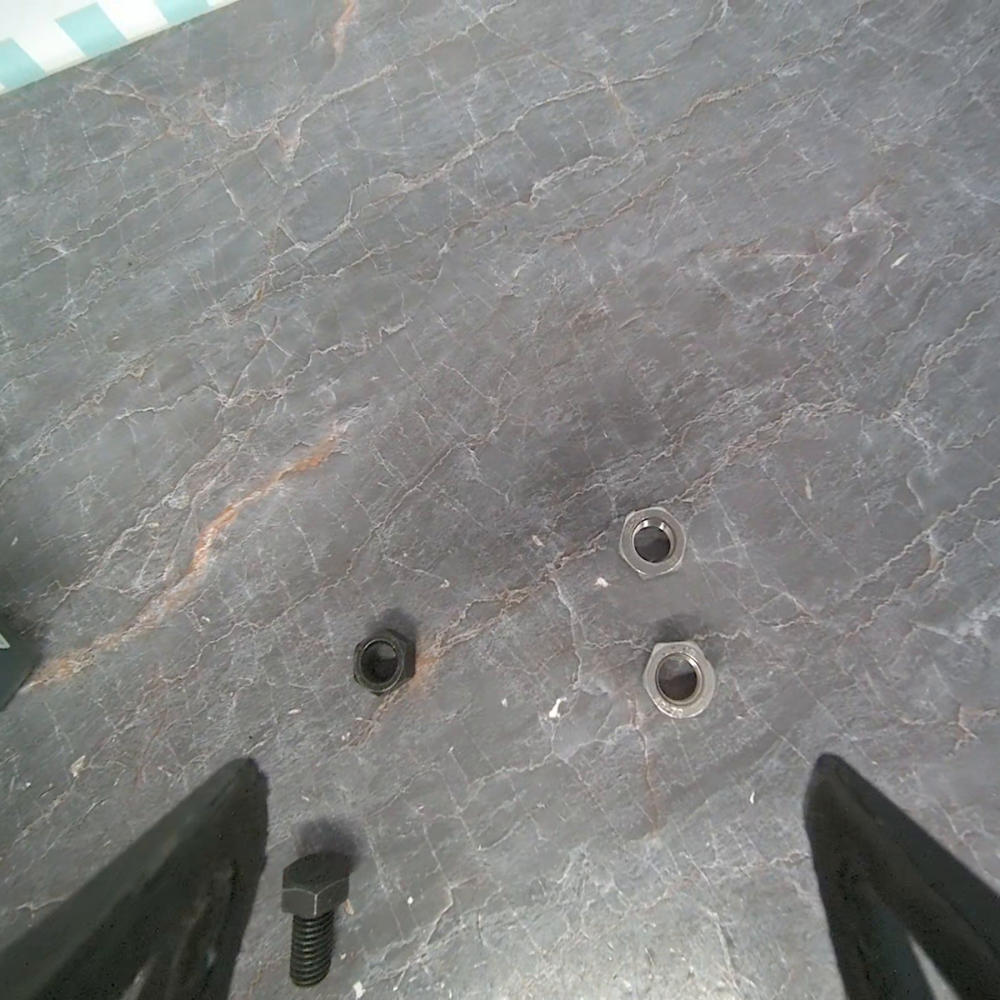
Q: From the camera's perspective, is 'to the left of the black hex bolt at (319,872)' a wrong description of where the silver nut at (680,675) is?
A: yes
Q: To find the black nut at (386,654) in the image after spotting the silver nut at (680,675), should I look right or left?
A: left
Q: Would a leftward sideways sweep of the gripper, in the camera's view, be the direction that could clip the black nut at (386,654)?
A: yes
